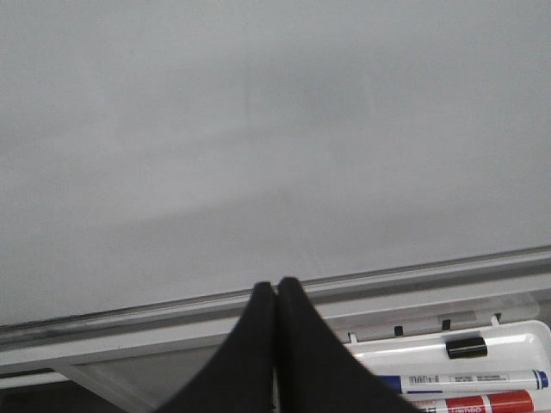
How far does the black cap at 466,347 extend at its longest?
Roughly 1.3 inches.
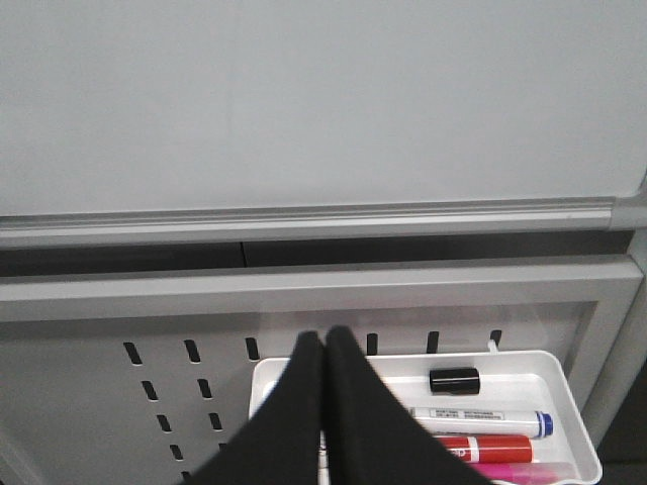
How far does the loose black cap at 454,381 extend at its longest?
Roughly 1.3 inches.
